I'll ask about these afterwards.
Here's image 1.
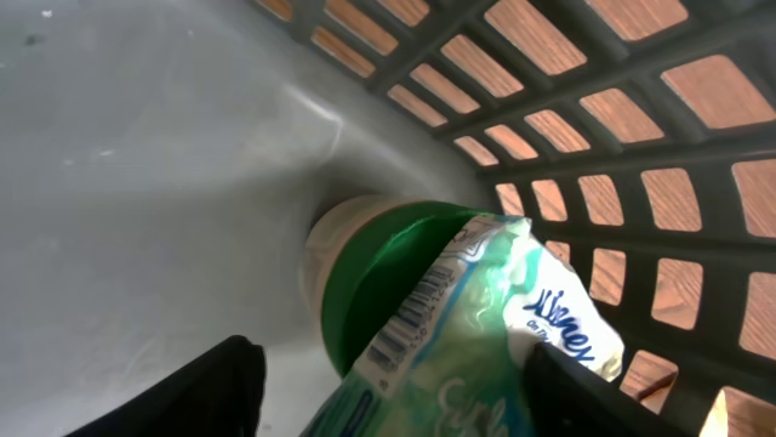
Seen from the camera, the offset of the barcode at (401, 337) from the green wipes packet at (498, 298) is 0.7 inches left, 0.3 inches down and 0.0 inches forward.
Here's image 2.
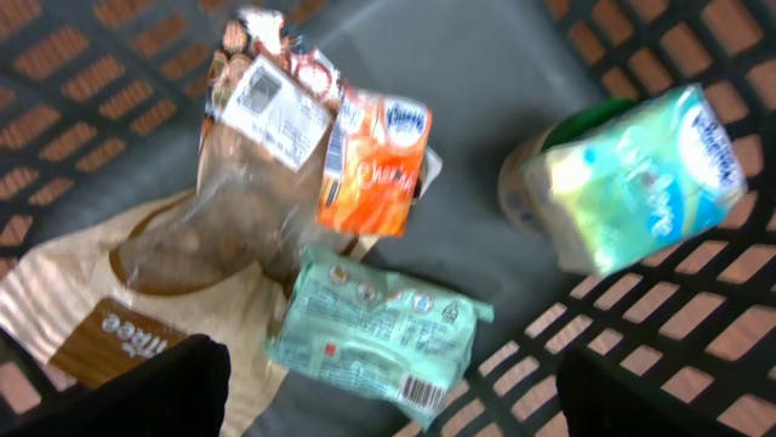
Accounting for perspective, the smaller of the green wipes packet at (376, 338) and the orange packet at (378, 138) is the orange packet.
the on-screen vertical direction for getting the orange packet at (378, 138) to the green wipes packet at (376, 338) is down
